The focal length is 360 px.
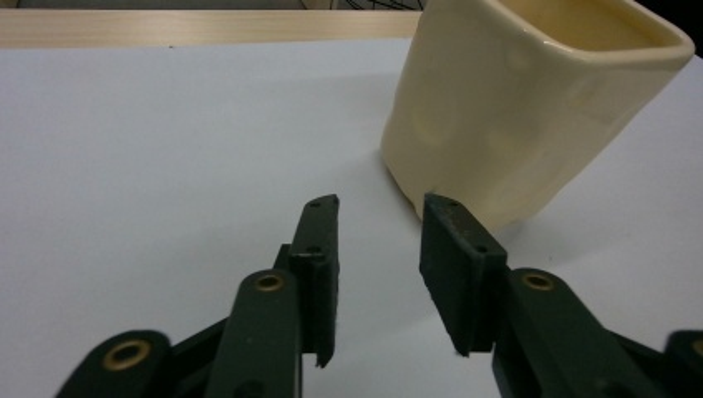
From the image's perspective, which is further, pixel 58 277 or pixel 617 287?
pixel 617 287

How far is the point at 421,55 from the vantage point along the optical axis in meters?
0.17

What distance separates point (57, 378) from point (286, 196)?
11.9cm

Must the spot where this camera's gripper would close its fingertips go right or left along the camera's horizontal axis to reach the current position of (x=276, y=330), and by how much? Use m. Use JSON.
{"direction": "left", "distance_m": 0.022}

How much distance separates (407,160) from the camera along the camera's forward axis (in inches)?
7.86

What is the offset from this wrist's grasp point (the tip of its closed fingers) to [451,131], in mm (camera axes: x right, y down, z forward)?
(36, -38, 49)

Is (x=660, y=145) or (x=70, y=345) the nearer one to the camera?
(x=70, y=345)

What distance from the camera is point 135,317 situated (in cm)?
14.5

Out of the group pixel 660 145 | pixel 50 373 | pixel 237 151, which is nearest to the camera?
pixel 50 373

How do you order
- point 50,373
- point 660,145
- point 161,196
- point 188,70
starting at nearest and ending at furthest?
point 50,373, point 161,196, point 188,70, point 660,145

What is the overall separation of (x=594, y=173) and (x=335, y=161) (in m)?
0.20

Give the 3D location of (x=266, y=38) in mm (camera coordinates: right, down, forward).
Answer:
(-79, -149, 333)

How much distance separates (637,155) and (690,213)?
5.9 cm

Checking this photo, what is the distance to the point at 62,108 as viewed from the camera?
0.680ft

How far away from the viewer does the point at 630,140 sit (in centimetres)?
30.4

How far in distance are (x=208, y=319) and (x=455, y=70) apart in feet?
0.48

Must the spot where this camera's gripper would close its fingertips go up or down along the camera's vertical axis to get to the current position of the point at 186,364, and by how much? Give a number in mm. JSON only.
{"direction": "down", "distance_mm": 22}

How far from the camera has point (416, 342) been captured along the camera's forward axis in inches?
6.33

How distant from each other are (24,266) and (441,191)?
18.7 centimetres

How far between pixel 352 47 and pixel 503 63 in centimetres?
21.0

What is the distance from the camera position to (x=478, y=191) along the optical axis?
6.49 inches

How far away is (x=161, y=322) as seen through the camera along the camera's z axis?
145 millimetres

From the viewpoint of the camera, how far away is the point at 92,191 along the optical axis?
0.18 m

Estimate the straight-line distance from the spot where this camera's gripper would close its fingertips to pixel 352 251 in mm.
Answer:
74

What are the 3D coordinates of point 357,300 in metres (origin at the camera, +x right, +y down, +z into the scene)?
(0.003, 0.047, 0.168)

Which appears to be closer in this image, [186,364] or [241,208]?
[186,364]

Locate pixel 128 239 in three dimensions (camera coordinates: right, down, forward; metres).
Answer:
(-0.103, 0.019, 0.165)
